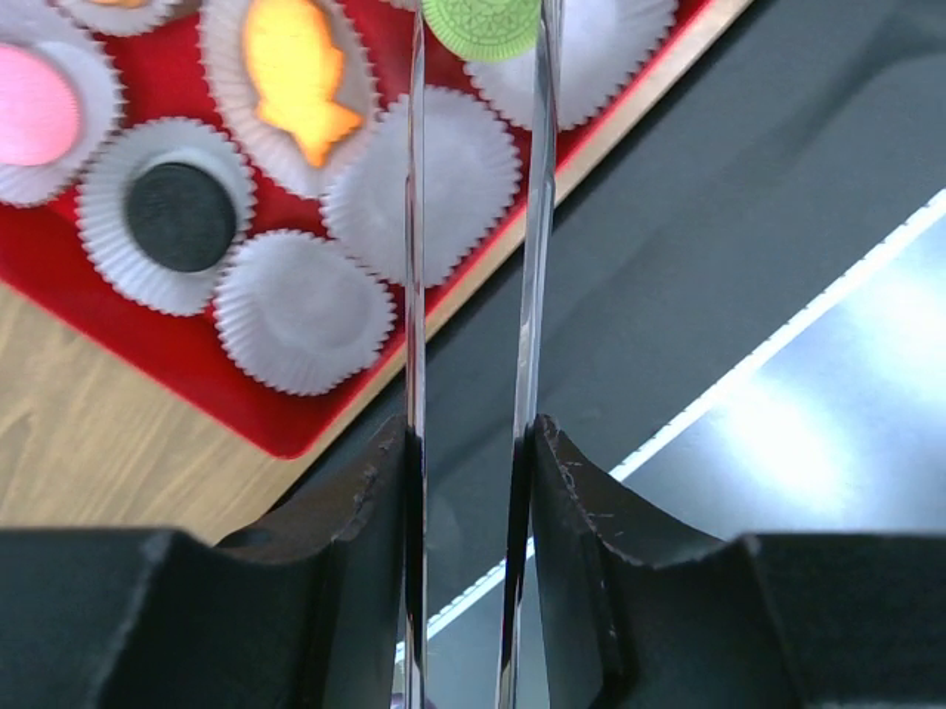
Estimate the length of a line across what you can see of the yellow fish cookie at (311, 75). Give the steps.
Actual size: about 3.5 cm
Edge pixels: (258, 92), (343, 66)
Size in pixels = sqrt((343 - 258)^2 + (92 - 66)^2) = 89 px
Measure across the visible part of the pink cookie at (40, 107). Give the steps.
Actual size: about 4.1 cm
Edge pixels: (40, 58), (40, 164)
Size in pixels = 164 - 58 = 106 px
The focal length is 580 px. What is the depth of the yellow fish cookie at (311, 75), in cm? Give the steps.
Distance from the camera = focal length * actual size / size in pixels = 580 * 3.5 / 89 = 22.8 cm
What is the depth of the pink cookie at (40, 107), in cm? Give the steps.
Distance from the camera = focal length * actual size / size in pixels = 580 * 4.1 / 106 = 22.4 cm
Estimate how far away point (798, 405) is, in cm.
30.3
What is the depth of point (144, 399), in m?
0.30
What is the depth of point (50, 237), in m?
0.24
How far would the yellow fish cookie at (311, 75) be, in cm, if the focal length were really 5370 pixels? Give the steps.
Distance from the camera = focal length * actual size / size in pixels = 5370 * 3.5 / 89 = 211.2 cm
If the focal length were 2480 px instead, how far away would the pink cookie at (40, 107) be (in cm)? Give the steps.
Distance from the camera = focal length * actual size / size in pixels = 2480 * 4.1 / 106 = 95.9 cm
